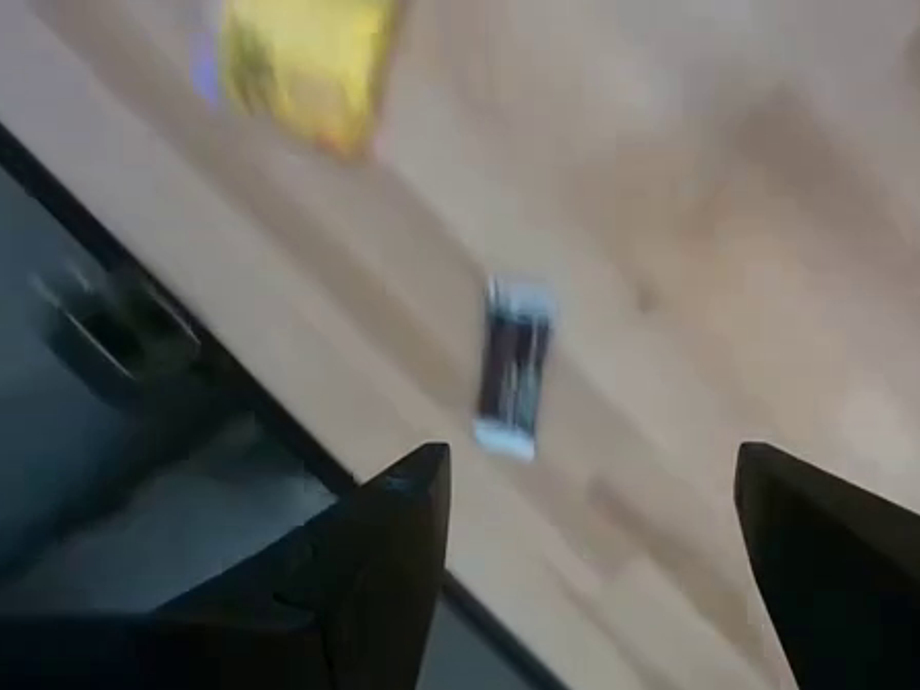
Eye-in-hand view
Operator: How long is a straight line from the fingertips to the dark bar at [514, 370], in millimeters? A rough figure will do. Return JSON.
Robot: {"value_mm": 195}
